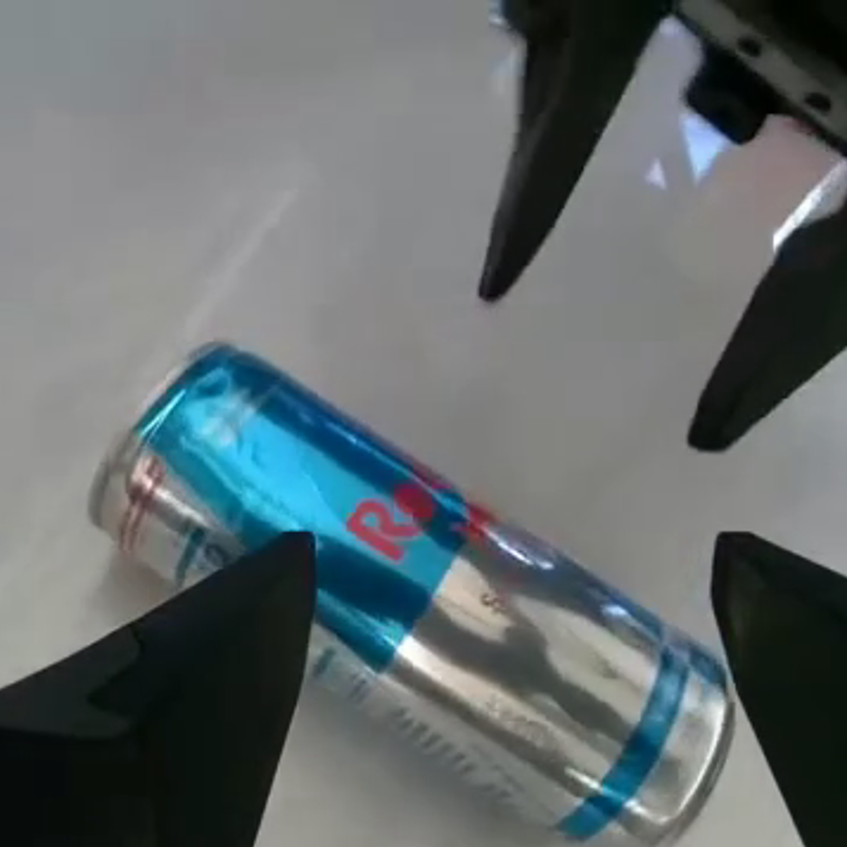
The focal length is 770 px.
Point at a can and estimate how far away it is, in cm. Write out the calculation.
Position in the image: (485, 648)
Edges: (138, 424), (707, 794)
Span in the image = sqrt((707 - 138)^2 + (794 - 424)^2) = 679 px
Physical span: about 13.8 cm
Distance = focal length * physical span / span in the image = 770 * 13.8 / 679 = 15.6 cm
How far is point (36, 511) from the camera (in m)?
0.195
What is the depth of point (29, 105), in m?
0.269
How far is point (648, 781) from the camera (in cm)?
15.0
